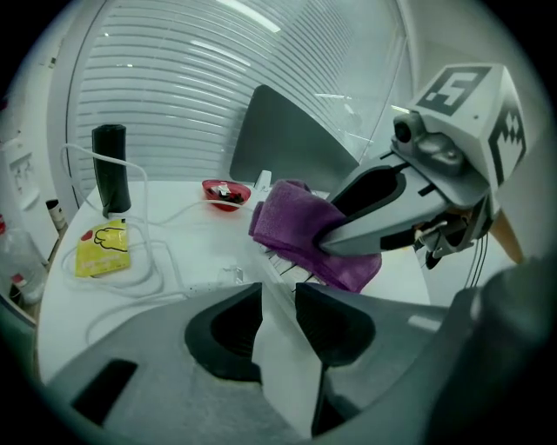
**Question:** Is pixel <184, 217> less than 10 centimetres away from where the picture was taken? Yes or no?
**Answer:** no

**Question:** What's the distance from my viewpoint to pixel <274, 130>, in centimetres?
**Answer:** roughly 29 centimetres

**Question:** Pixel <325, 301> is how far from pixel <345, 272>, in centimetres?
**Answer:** roughly 7 centimetres

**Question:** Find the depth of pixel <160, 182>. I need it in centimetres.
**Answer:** roughly 22 centimetres

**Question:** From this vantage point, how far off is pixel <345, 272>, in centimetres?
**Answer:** roughly 12 centimetres

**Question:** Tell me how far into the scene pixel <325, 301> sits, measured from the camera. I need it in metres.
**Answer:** roughly 0.06 metres

